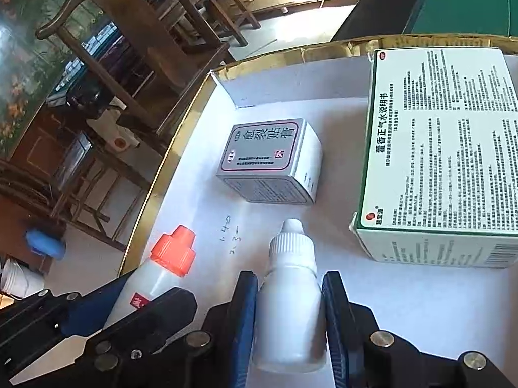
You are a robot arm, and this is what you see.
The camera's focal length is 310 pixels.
distance from the larger printed box at column 448, row 175 to the small grey box at column 272, row 161? Tell me briefly.
That's roughly 3 inches.
What's the camera's distance to the orange cap at column 173, row 252? Tell me briefly.
The depth is 5 inches.
